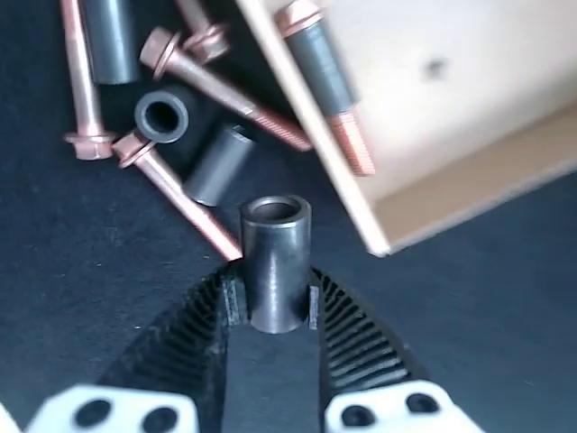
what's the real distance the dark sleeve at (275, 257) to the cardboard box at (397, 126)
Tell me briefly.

9.7 centimetres or so.

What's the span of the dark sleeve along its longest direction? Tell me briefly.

About 4.2 centimetres, I think.

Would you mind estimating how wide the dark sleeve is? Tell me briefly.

1.9 centimetres

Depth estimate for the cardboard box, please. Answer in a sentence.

I'd estimate 17.9 centimetres.

